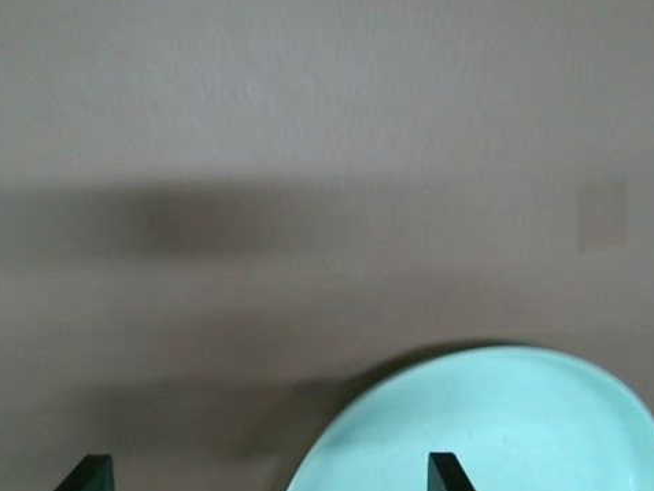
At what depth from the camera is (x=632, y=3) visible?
21.9 centimetres

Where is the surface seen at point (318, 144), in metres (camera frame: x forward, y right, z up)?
(0.208, -0.003, 0.039)

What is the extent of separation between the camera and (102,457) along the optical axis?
0.142m

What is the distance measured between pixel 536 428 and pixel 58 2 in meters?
0.262

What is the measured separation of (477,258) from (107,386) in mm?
162

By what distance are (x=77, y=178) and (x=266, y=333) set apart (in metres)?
0.094

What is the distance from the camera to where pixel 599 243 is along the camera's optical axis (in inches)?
9.28

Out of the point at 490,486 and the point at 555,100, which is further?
the point at 490,486

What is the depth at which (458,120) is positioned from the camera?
215 mm

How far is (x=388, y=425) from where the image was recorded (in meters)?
0.231

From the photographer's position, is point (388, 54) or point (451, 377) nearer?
point (388, 54)

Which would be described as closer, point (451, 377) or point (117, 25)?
point (117, 25)

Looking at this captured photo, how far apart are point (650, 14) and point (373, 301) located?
0.160 meters

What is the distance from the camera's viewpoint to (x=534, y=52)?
0.216 metres

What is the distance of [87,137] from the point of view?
193mm

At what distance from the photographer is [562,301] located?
0.237m

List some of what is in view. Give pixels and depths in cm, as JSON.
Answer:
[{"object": "green plate", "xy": [477, 465], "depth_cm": 24.3}]

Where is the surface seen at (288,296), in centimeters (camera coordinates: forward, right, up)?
(21.6, -1.6, -2.1)
